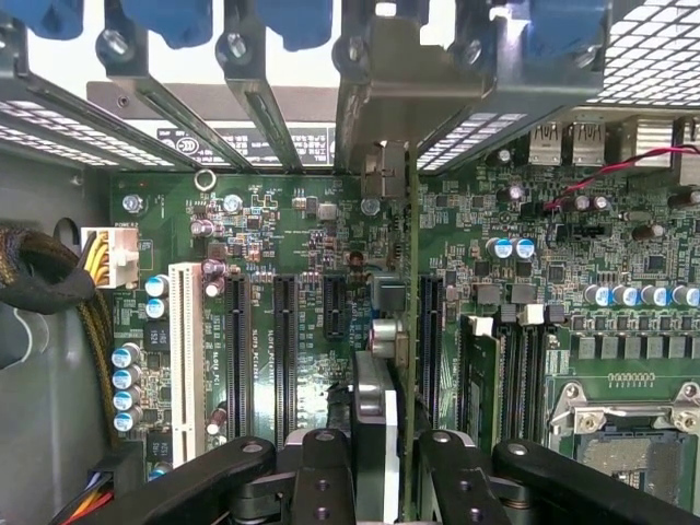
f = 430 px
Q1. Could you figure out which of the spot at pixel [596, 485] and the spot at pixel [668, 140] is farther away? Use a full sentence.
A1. Ranking the spot at pixel [596, 485] and the spot at pixel [668, 140] by depth, the farther comes out as the spot at pixel [668, 140].

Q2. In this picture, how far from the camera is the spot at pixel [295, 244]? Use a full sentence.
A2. The range from the camera to the spot at pixel [295, 244] is 18.4 centimetres.

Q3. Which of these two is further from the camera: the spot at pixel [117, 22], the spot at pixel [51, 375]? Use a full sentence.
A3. Between the spot at pixel [117, 22] and the spot at pixel [51, 375], the object deeper in the scene is the spot at pixel [51, 375].

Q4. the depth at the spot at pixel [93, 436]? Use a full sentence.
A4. Relative to the camera, the spot at pixel [93, 436] sits at a depth of 17.8 centimetres.

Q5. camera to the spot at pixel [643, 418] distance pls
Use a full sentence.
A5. The camera depth at the spot at pixel [643, 418] is 19.4 centimetres.

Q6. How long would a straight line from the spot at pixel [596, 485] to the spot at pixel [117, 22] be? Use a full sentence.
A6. The real-world distance between the spot at pixel [596, 485] and the spot at pixel [117, 22] is approximately 12.2 centimetres.

